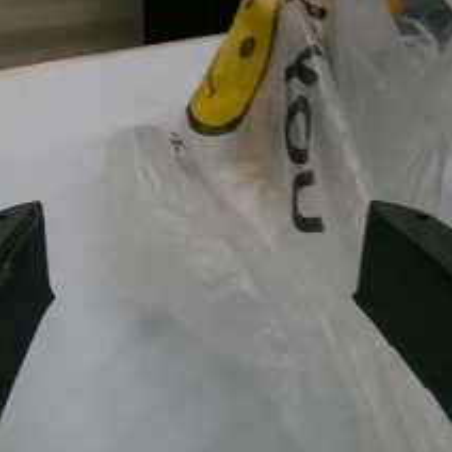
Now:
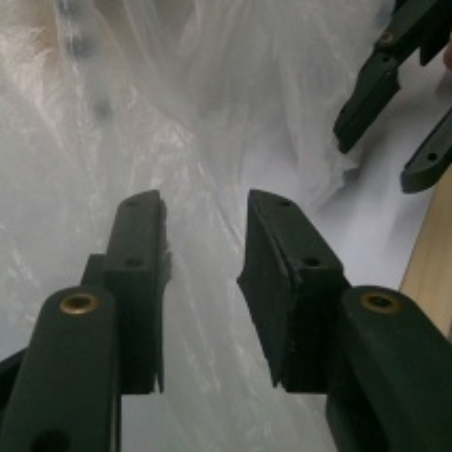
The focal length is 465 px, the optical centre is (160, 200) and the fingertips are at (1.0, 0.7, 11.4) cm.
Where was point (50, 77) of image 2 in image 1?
[264, 201]
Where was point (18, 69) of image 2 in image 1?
[239, 194]
